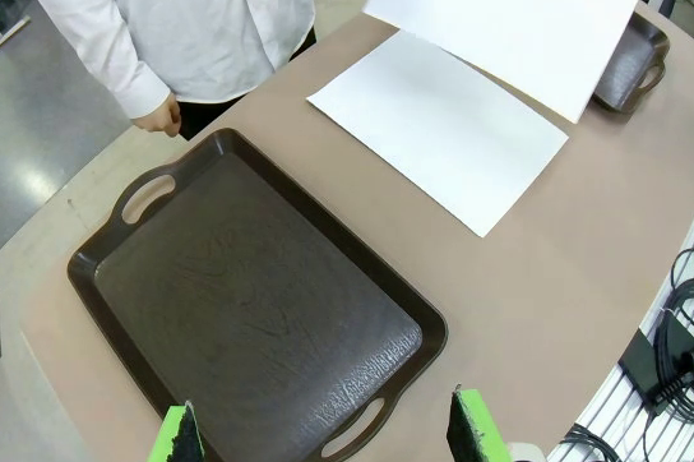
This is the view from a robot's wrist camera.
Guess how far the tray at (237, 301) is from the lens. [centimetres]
About 52.1 cm
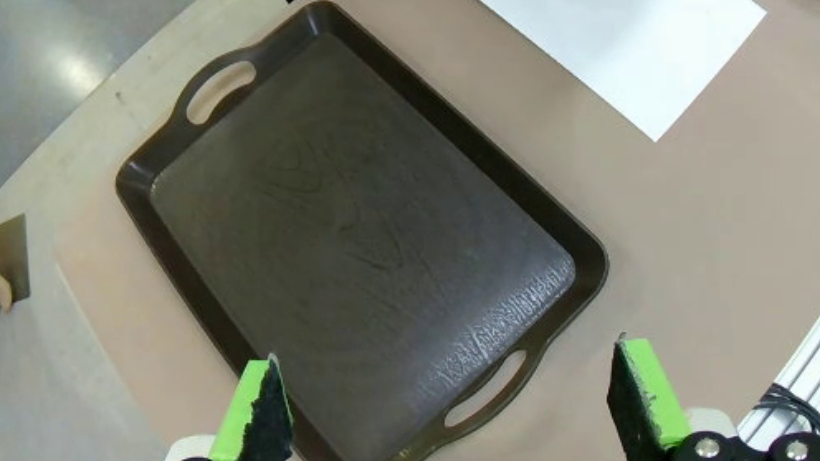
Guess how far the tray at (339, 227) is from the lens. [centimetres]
About 52.0 cm
